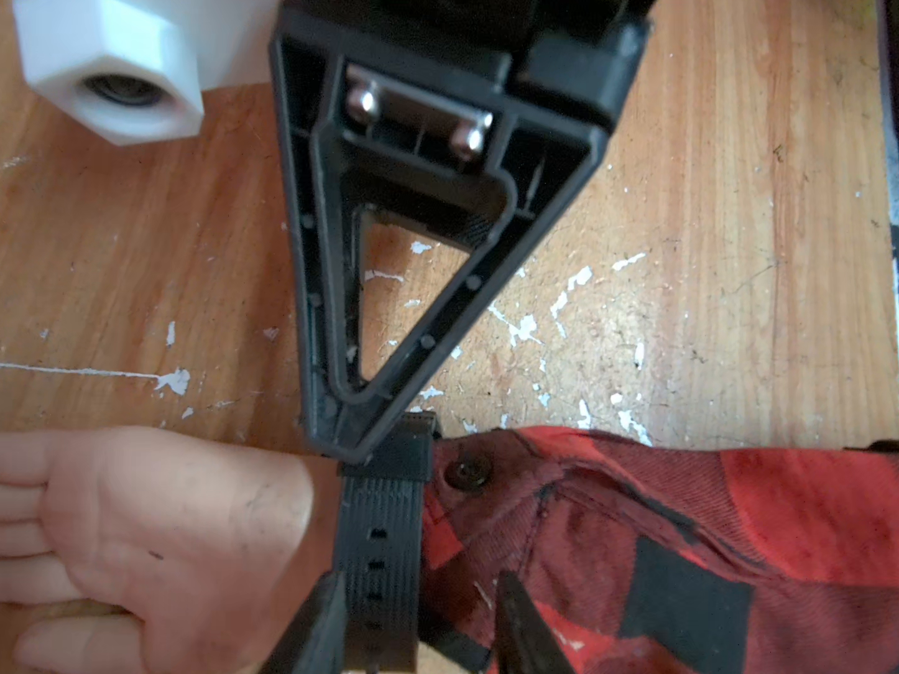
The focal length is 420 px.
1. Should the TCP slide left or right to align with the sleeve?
Right
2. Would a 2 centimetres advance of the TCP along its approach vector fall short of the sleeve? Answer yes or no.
No
